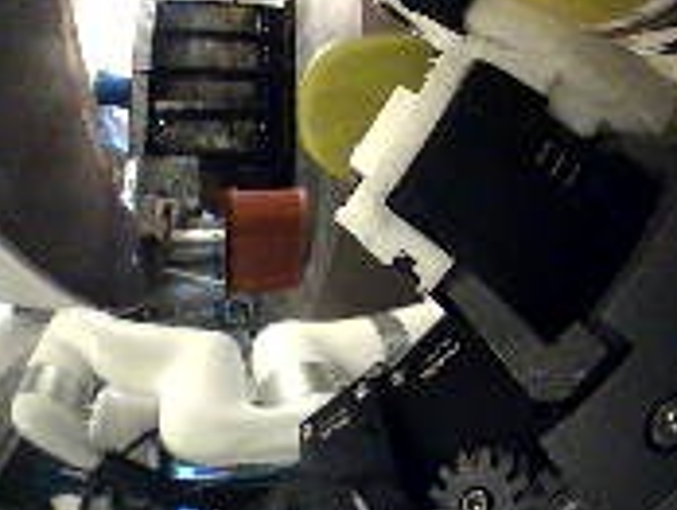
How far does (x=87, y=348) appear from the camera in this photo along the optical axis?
261 millimetres

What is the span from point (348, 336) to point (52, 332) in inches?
14.60

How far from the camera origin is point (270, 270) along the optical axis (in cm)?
305.6

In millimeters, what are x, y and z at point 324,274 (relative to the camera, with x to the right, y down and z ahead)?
(-124, 187, 2843)

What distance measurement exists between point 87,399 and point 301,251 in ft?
9.380

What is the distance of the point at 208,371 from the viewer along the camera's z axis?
0.291 meters

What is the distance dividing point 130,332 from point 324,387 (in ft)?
0.728

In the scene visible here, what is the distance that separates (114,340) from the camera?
270 millimetres

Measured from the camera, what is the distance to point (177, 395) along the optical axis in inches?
10.32

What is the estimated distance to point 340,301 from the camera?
108.94 inches

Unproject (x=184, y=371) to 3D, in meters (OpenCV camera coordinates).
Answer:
(-0.152, 0.129, 0.283)

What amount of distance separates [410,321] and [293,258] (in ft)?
8.990

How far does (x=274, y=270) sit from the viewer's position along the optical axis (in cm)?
308.2

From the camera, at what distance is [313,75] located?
62.6 centimetres

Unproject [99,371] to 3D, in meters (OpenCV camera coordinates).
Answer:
(-0.259, 0.152, 0.271)

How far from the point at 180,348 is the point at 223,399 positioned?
7.8 centimetres

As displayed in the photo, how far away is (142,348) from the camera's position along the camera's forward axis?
11.09 inches
